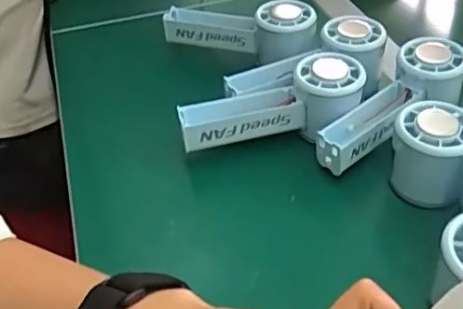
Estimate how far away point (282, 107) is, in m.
0.425
